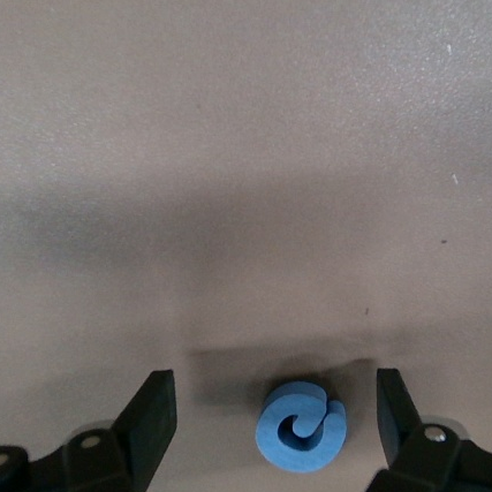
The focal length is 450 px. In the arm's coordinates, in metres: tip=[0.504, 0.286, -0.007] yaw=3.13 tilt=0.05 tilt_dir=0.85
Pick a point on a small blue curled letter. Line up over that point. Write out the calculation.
Small blue curled letter: at (300, 426)
Spot straight below the gripper: (275, 385)
Gap right in the image ≈ 0.010 m
Gap up in the image ≈ -0.009 m
Image right, in the arm's axes = (cos(yaw), sin(yaw)) = (cos(3.13), sin(3.13)) = (-1.000, 0.012)
Image up, in the arm's axes = (-sin(yaw), cos(yaw)) = (-0.012, -1.000)
Move = gap right × image right + gap up × image up = 0.010 × (-1.000, 0.012) + (-0.009) × (-0.012, -1.000) = (-0.010, 0.009) m
New position = tip + move = (0.504, 0.286) + (-0.010, 0.009) = (0.494, 0.295) m
Distance to move = √((-0.010)² + 0.009²) = 0.013 m
Lined up already (within 0.02 m)? 0.013 < 0.02, so yes
